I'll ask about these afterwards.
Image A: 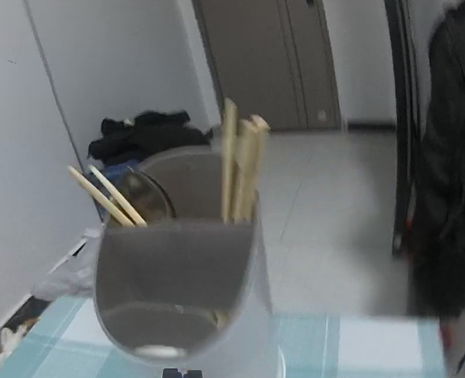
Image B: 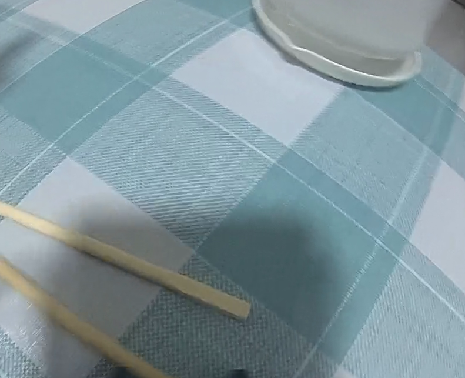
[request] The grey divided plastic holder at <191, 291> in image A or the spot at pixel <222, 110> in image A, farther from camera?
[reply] spot at pixel <222, 110> in image A
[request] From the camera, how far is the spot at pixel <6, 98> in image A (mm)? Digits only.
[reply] 993
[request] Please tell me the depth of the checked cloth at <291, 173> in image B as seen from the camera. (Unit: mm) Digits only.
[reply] 165
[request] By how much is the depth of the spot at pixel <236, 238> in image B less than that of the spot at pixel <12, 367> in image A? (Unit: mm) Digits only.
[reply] 153
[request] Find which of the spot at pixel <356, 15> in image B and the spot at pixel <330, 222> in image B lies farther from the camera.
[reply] spot at pixel <356, 15> in image B
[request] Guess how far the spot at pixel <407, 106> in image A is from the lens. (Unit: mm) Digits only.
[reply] 852
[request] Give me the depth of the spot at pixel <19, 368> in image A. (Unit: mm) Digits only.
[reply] 294
